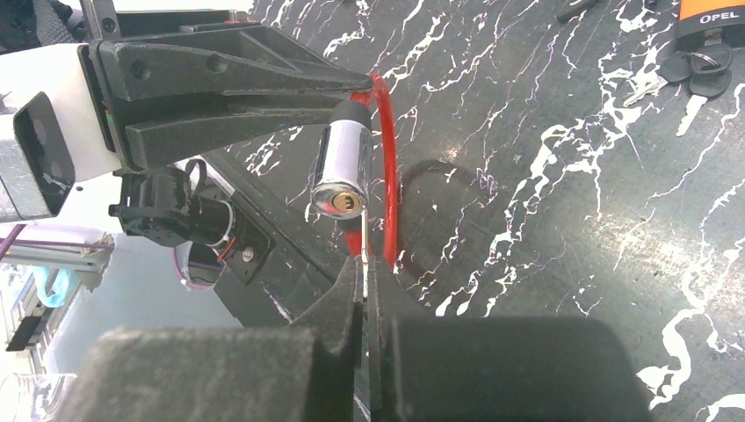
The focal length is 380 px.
**How far are the key at 674,72 and the cylinder at 340,198 from each other, in cm? No need to be exact.**
30 cm

**How wide should I open the fingers to get around the cylinder at 340,198, in cm? No need to be exact.**
2 cm

**I'm trying to tell which is farther from the camera, the key at 674,72 or the cylinder at 340,198.**
The key

